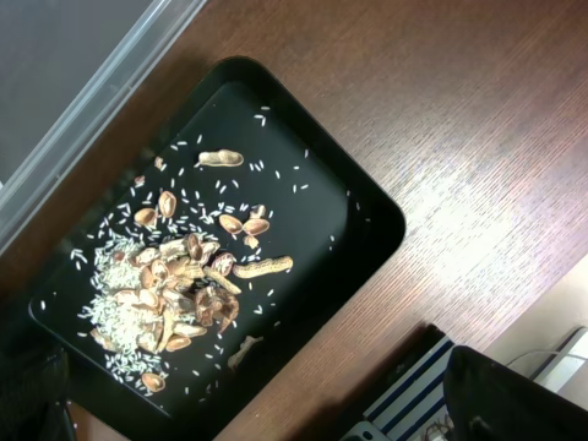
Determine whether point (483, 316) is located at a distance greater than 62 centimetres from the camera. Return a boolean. false
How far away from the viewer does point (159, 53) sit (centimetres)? about 28.5 centimetres
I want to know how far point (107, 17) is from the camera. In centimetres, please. about 27.2 centimetres
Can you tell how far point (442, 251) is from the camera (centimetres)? about 36.5 centimetres
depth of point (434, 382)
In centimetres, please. about 36.7 centimetres
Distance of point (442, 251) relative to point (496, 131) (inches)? about 4.4 inches
